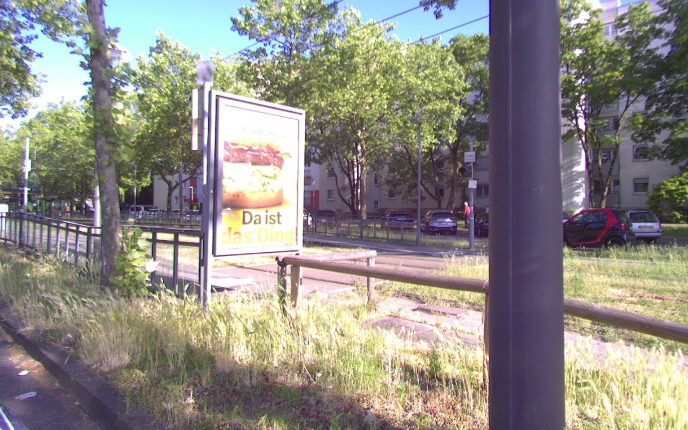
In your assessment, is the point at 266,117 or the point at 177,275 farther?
the point at 177,275

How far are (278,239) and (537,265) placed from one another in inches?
285

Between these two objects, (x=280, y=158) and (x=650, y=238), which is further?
(x=650, y=238)

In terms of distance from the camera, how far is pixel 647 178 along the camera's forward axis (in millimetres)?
36546

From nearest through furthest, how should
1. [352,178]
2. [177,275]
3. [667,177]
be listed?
[177,275], [667,177], [352,178]

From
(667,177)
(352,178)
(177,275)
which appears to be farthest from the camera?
(352,178)

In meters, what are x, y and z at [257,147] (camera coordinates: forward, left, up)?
(5.76, 1.11, 0.84)

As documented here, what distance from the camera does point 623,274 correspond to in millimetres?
9149

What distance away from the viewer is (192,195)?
258 ft

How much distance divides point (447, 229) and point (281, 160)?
68.1 feet

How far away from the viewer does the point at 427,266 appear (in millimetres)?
10941

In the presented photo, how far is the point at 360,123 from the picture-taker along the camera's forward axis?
3061cm

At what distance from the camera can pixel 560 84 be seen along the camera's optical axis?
1844 mm

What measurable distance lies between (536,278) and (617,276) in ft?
6.20

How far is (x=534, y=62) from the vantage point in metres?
1.88

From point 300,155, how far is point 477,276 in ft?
15.1

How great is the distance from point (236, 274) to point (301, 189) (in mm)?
4102

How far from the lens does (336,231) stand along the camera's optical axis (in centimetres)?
1940

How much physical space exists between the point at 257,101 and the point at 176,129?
98.1ft

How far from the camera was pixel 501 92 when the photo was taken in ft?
6.49

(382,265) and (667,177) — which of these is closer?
(382,265)

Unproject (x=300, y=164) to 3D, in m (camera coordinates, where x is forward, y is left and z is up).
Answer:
(6.24, 0.60, 0.69)

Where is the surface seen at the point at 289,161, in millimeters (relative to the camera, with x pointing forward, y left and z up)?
(6160, 743, 718)
